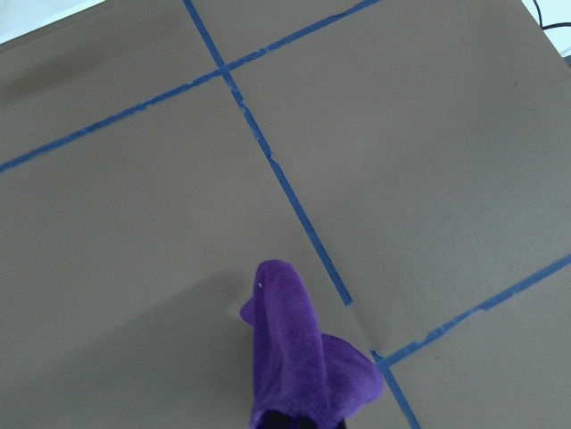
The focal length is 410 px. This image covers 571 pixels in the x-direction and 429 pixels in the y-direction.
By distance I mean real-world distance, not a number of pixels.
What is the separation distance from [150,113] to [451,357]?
45.0 cm

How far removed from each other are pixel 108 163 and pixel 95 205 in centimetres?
5.2

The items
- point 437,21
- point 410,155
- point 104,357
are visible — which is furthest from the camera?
point 437,21

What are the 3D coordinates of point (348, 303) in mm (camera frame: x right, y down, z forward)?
(69, 101, 464)

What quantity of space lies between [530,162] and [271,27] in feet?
1.205

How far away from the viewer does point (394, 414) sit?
44.0cm

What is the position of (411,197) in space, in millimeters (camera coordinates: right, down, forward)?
(149, -19, 493)

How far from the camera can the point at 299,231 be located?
480 mm

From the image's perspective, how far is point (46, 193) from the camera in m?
0.481

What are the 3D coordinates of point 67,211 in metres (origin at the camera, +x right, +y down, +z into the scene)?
(-0.254, -0.002, 0.477)

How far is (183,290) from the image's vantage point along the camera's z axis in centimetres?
46.2

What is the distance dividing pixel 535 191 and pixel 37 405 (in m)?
0.613

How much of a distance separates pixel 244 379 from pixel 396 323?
0.585 ft

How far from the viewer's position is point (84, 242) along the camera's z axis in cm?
47.0

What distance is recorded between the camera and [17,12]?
52.8cm

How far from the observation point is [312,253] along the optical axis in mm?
475

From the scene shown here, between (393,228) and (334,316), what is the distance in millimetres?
124

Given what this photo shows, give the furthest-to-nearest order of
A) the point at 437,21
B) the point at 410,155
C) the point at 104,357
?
the point at 437,21 → the point at 410,155 → the point at 104,357

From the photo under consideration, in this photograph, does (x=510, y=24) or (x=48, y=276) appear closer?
(x=48, y=276)

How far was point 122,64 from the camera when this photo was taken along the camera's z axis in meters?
0.518

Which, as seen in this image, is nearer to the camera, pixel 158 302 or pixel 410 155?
pixel 158 302

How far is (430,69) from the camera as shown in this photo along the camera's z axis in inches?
20.88

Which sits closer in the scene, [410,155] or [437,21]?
[410,155]
